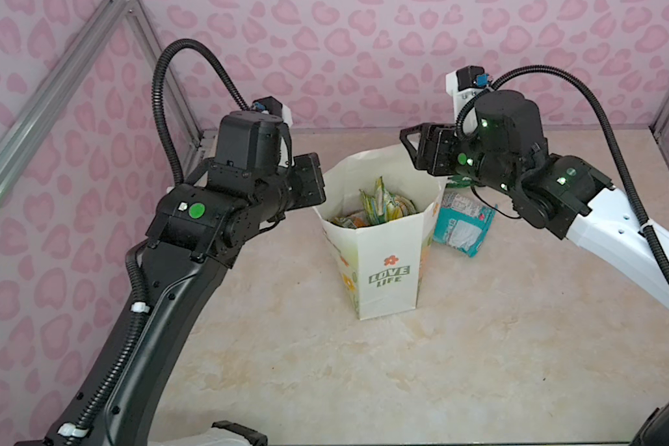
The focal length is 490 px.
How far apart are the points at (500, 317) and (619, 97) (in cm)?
65.0
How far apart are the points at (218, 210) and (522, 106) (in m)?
0.330
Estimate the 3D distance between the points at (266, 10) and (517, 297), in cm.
77.4
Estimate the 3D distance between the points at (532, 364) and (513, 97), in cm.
54.2
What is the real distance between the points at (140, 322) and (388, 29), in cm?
80.2
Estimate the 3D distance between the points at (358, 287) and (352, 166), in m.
0.205
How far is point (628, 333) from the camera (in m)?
0.896
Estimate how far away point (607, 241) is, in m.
0.498
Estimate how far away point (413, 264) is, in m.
0.831
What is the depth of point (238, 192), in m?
0.499
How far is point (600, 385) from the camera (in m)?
0.846
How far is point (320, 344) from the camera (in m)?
0.887
